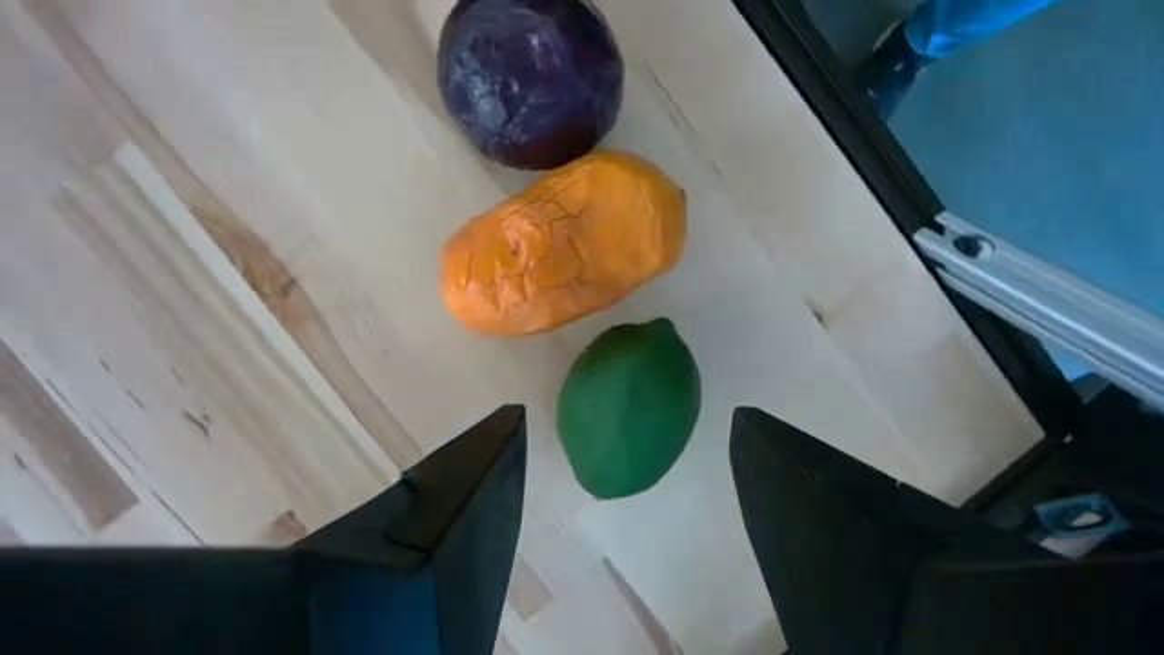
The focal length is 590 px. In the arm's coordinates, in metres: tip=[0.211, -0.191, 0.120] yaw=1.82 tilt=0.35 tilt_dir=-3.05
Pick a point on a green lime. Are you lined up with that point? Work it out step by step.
Green lime: at (626, 408)
Spot straight below the gripper: (601, 388)
Gap right in the image ≈ 0.009 m
Gap up in the image ≈ -0.006 m
Image right, in the arm's axes = (cos(yaw), sin(yaw)) = (cos(1.82), sin(1.82)) = (-0.247, 0.969)
Image up, in the arm's axes = (-sin(yaw), cos(yaw)) = (-0.969, -0.247)
Move = gap right × image right + gap up × image up = 0.009 × (-0.247, 0.969) + (-0.006) × (-0.969, -0.247) = (0.004, 0.010) m
New position = tip + move = (0.211, -0.191) + (0.004, 0.010) = (0.215, -0.181) m
Distance to move = √(0.004² + 0.010²) = 0.011 m
Lined up (within 0.02 m)? 0.011 < 0.02, so yes
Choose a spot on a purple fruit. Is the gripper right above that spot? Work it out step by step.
Purple fruit: at (530, 77)
Spot straight below the gripper: (601, 388)
Gap right in the image ≈ -0.022 m
Gap up in the image ≈ 0.099 m
Image right, in the arm's axes = (cos(yaw), sin(yaw)) = (cos(1.82), sin(1.82)) = (-0.247, 0.969)
Image up, in the arm's axes = (-sin(yaw), cos(yaw)) = (-0.969, -0.247)
Move = gap right × image right + gap up × image up = -0.022 × (-0.247, 0.969) + 0.099 × (-0.969, -0.247) = (-0.090, -0.046) m
New position = tip + move = (0.211, -0.191) + (-0.090, -0.046) = (0.121, -0.237) m
Distance to move = √((-0.090)² + (-0.046)²) = 0.101 m
Lined up (within 0.02 m)? 0.101 ≥ 0.02, so no
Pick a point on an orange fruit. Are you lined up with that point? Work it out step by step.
Orange fruit: at (559, 244)
Spot straight below the gripper: (601, 388)
Gap right in the image ≈ -0.014 m
Gap up in the image ≈ 0.047 m
Image right, in the arm's axes = (cos(yaw), sin(yaw)) = (cos(1.82), sin(1.82)) = (-0.247, 0.969)
Image up, in the arm's axes = (-sin(yaw), cos(yaw)) = (-0.969, -0.247)
Move = gap right × image right + gap up × image up = -0.014 × (-0.247, 0.969) + 0.047 × (-0.969, -0.247) = (-0.042, -0.025) m
New position = tip + move = (0.211, -0.191) + (-0.042, -0.025) = (0.169, -0.216) m
Distance to move = √((-0.042)² + (-0.025)²) = 0.049 m
Lined up (within 0.02 m)? 0.049 ≥ 0.02, so no
